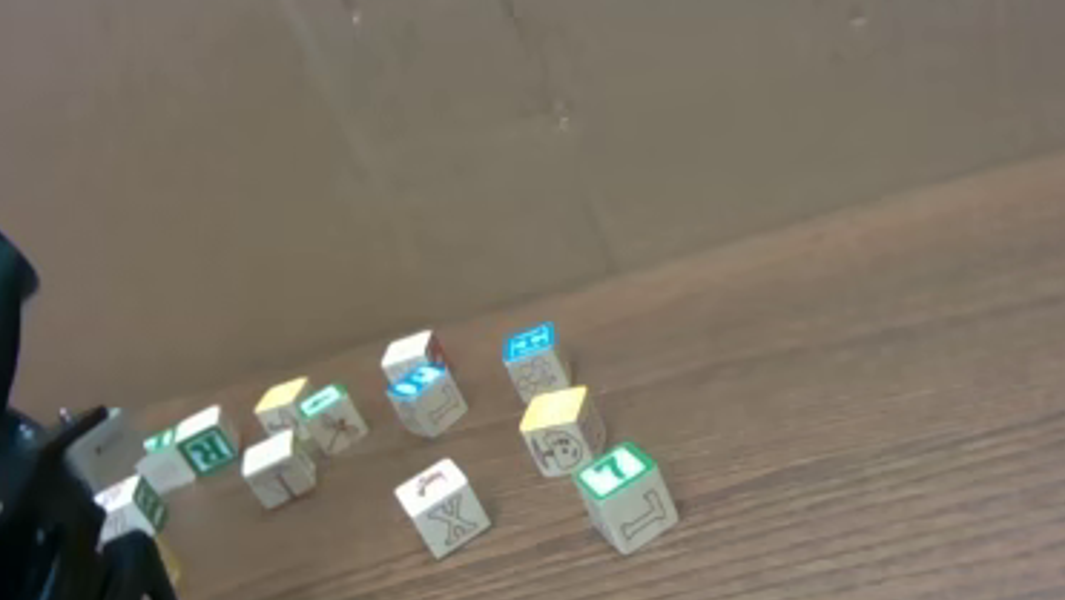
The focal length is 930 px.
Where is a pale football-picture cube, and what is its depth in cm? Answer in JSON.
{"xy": [437, 495], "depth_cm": 43.3}
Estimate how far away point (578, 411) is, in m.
0.45
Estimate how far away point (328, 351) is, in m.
0.74
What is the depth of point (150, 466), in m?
0.61
